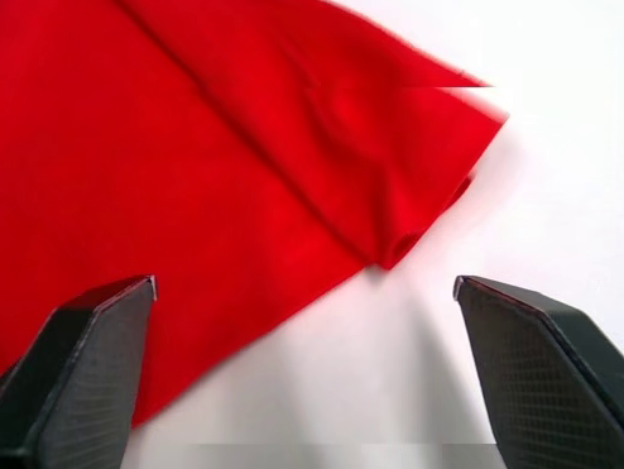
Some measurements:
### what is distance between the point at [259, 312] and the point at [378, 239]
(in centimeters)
3.4

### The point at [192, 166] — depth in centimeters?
13.7

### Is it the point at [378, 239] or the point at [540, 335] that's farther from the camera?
point at [378, 239]

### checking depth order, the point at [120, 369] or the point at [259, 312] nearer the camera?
point at [120, 369]

